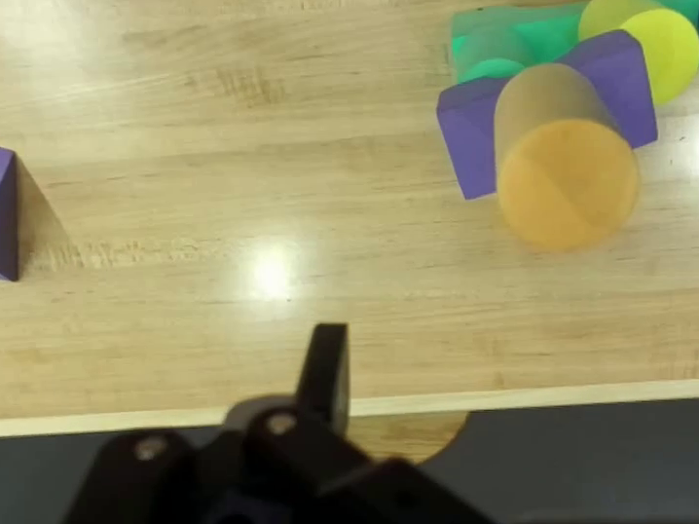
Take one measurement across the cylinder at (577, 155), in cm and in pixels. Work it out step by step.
True size ≈ 3.4 cm
Edge pixels: (497, 159), (633, 153)
Size in pixels = √((633 - 497)² + (159 - 153)²) = 136 px
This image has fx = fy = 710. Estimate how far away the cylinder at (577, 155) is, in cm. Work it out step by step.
Distance = focal length · true size / size in pixels = 710 · 3.4 / 136 = 17.8 cm
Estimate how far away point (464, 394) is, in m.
0.551
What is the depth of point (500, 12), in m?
0.399
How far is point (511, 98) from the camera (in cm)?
22.6
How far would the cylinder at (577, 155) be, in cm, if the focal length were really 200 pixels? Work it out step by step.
Distance = focal length · true size / size in pixels = 200 · 3.4 / 136 = 5.0 cm
